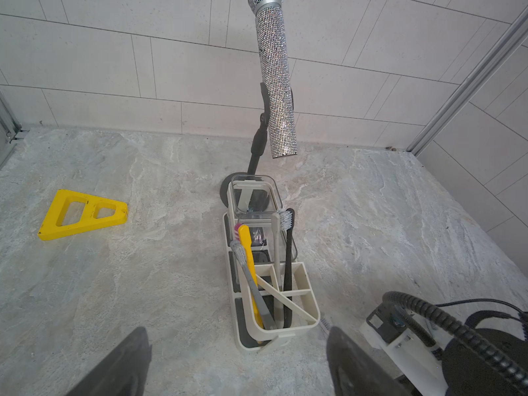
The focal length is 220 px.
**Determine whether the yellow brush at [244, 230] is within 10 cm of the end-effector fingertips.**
No

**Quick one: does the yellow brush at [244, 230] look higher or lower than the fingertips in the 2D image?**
Higher

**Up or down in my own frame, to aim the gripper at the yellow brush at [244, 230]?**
Down

